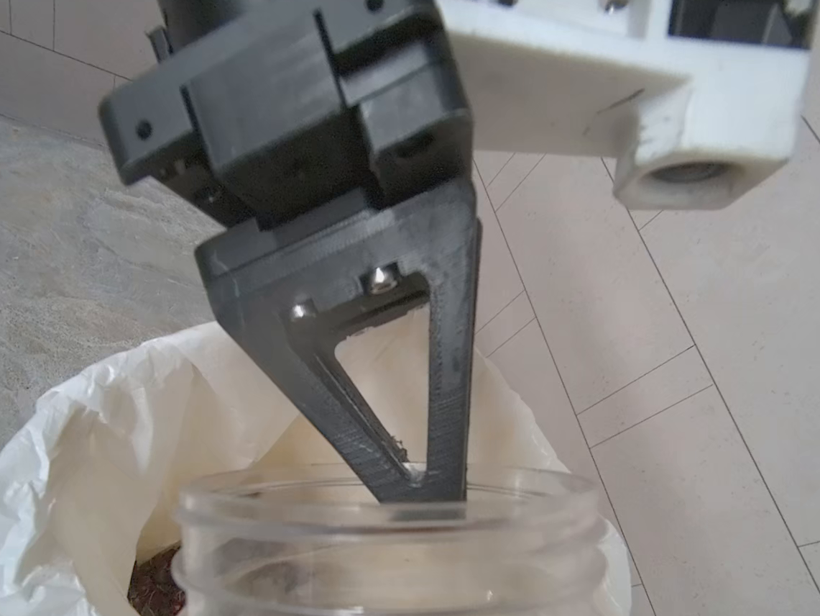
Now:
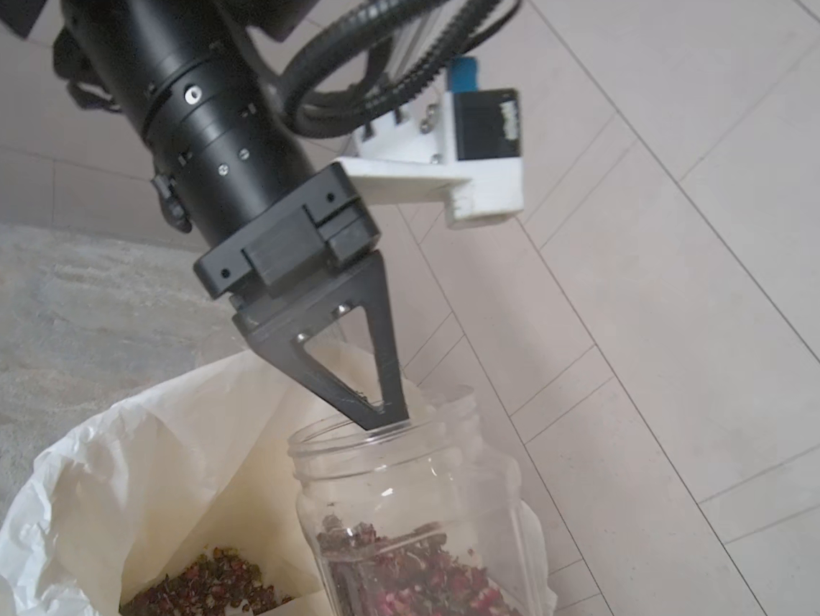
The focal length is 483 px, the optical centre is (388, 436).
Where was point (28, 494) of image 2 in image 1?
[22, 443]
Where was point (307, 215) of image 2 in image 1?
moved
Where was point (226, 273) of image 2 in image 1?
moved
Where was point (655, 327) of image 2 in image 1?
[776, 333]
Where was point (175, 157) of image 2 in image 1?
moved
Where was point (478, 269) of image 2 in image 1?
[562, 244]
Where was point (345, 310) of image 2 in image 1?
moved
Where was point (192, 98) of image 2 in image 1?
out of view
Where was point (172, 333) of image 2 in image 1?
hidden
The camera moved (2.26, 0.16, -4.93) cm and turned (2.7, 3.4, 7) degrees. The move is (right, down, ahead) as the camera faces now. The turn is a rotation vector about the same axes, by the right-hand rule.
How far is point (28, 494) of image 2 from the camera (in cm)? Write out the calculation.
Match in image 1: (22, 443)
Lens distortion: small
With the camera's turn undone = (22, 443) rotated by (-2.7, -3.4, -7) degrees = (-22, 515)
Shift in x = -22 - 28 = -50 px
Pixels from centre = -22 - 388 = -410 px
Depth = (focal length * move right - pixels from centre * move ahead) / shift = (483 * 2.26 - (-410) * (-4.93)) / (-50) = (1091.58 - 2021.3) / (-50) = -929.72 / (-50) = 18.6 cm
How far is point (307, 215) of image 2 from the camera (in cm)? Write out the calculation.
Match in image 1: it moved, so can't triangulate
Depth: about 18.2 cm
